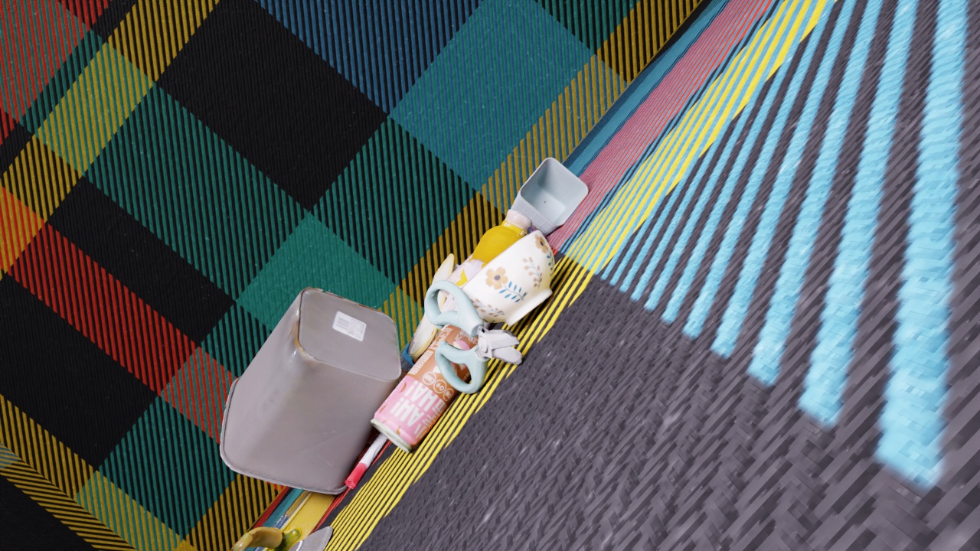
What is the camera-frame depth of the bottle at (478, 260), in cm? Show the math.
Edge pixels: (524, 215), (437, 305)
Real span across the view ≈ 16.6 cm
Apparent span = √((524 - 437)² + (305 - 215)²) = 125 px
Focal length ≈ 700 px
Distance = focal length × real span / apparent span = 700 × 16.6 / 125 = 93.0 cm
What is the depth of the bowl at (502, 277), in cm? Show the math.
Edge pixels: (476, 310), (552, 253)
Real span across the view ≈ 9.7 cm
Apparent span = √((552 - 476)² + (310 - 253)²) = 95 px
Distance = focal length × real span / apparent span = 700 × 9.7 / 95 = 71.5 cm
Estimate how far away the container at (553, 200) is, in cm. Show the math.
Edge pixels: (574, 174), (532, 225)
Real span across the view ≈ 11.2 cm
Apparent span = √((574 - 532)² + (225 - 174)²) = 66 px
Distance = focal length × real span / apparent span = 700 × 11.2 / 66 = 118.8 cm
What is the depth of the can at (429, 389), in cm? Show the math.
Edge pixels: (470, 338), (388, 439)
Real span across the view ≈ 14.3 cm
Apparent span = √((470 - 388)² + (439 - 338)²) = 130 px
Distance = focal length × real span / apparent span = 700 × 14.3 / 130 = 77.0 cm
